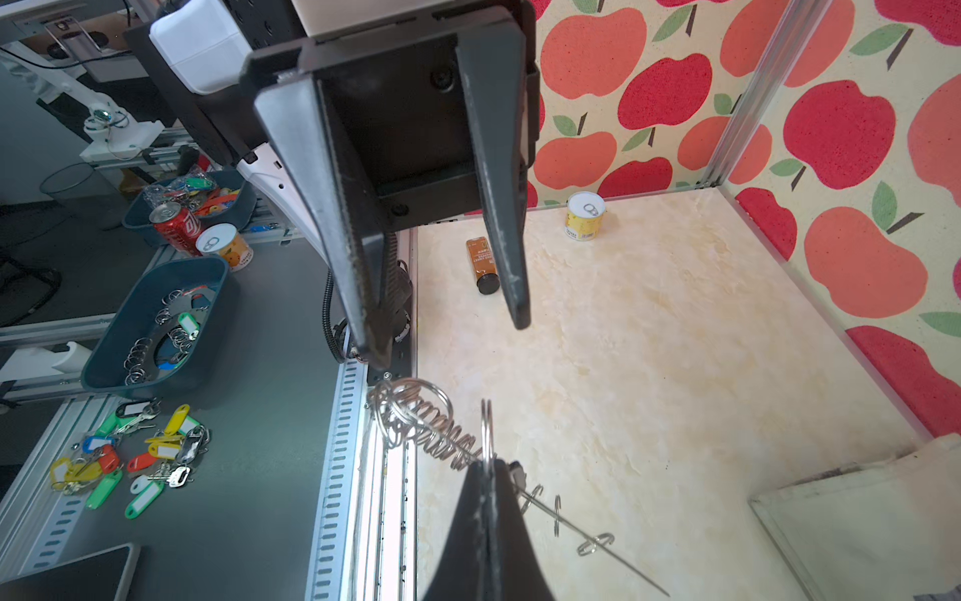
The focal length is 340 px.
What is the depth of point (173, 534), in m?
0.445
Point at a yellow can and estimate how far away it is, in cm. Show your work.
Position in the image: (585, 205)
Edges: (583, 240), (587, 192)
Apparent size = √((587 − 583)² + (240 − 192)²) = 48 px
Physical size ≈ 9.4 cm
Depth = focal length × physical size / apparent size = 340 × 9.4 / 48 = 66.6 cm
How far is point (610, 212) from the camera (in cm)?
75.7
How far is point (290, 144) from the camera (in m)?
0.093
